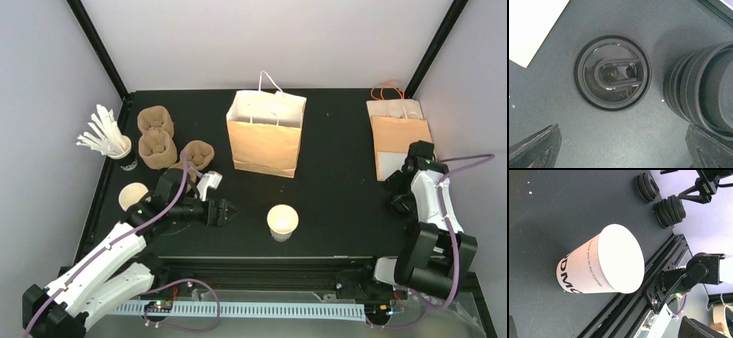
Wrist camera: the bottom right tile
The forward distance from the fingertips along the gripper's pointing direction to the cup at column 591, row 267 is 0.12 m.
